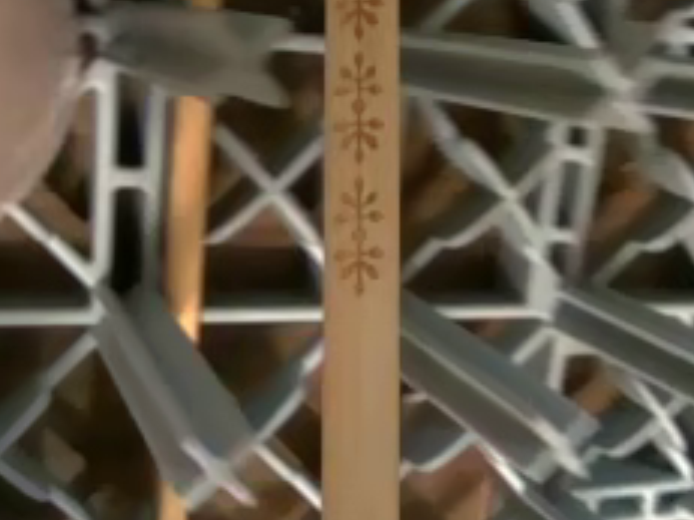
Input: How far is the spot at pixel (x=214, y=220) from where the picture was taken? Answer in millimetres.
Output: Looks like 195 millimetres.
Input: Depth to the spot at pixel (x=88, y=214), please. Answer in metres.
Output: Maybe 0.190 metres.
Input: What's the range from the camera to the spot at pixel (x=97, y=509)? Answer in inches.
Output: That's 8.2 inches.
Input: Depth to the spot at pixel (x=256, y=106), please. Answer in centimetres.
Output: Roughly 19.6 centimetres from the viewpoint.
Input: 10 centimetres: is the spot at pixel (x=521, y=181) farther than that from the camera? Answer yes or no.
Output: Yes.
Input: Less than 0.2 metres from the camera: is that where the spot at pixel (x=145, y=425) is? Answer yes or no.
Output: Yes.
